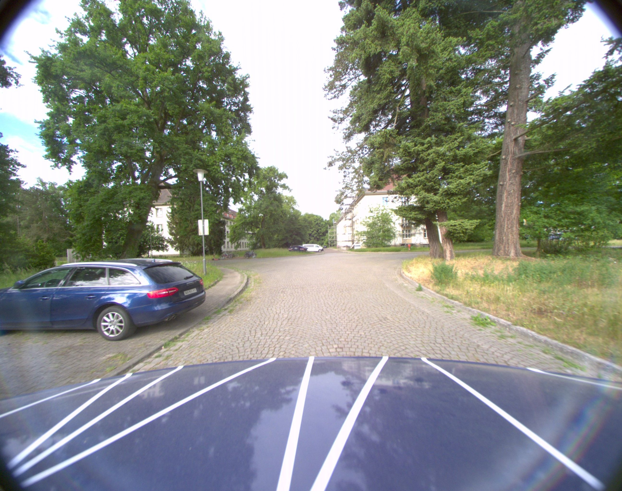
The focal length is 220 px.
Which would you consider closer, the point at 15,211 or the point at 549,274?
the point at 549,274

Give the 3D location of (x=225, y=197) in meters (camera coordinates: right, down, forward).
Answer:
(-10.68, -6.17, 26.93)

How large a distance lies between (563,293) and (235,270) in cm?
1767

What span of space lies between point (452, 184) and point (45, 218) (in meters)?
93.4

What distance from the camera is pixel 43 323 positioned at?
3.93m

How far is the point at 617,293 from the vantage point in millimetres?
5329

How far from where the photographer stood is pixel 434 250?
13.3m

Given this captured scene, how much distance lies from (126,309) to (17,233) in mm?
21902

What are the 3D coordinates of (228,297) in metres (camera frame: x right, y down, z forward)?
(-2.90, 1.73, 7.57)

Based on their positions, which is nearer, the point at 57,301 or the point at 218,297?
the point at 57,301

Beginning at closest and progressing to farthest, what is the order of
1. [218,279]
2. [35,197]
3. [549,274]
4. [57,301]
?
[57,301]
[549,274]
[218,279]
[35,197]

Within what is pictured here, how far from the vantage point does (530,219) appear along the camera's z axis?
10.2 metres

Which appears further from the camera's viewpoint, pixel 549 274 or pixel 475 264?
pixel 475 264

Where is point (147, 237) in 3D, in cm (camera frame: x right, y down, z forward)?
(-2744, -168, 3634)

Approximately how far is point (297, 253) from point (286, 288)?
2907 centimetres

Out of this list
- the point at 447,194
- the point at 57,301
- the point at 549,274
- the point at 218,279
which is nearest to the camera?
the point at 57,301

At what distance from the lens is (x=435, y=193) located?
1087cm

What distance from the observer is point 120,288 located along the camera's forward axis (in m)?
4.96

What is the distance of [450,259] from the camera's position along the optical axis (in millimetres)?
11306

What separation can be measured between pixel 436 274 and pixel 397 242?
40982 millimetres

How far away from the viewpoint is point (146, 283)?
13.6 feet

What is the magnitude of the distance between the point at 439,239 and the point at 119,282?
48.2ft

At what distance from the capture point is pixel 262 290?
8855mm
